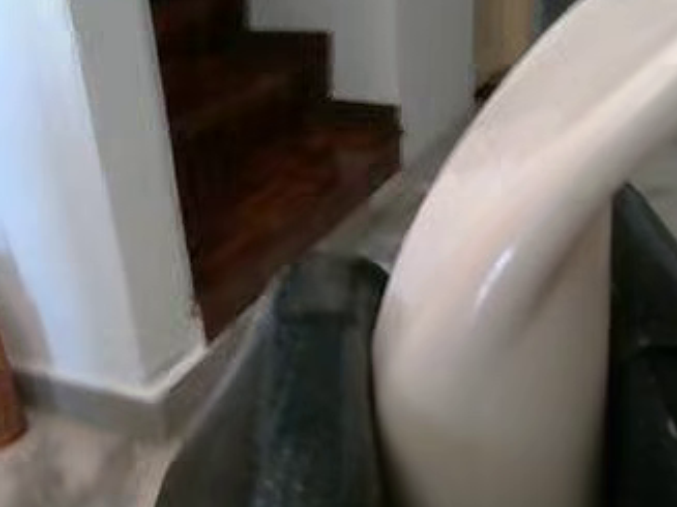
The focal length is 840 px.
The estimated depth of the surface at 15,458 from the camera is 127.5 cm.
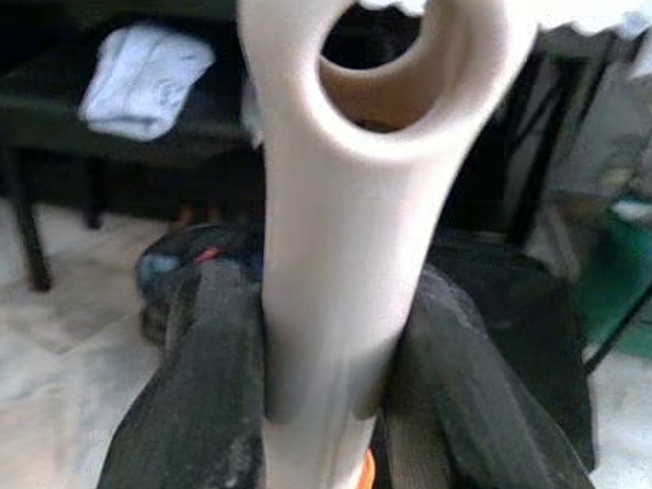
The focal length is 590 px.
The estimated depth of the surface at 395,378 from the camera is 8.7 cm.
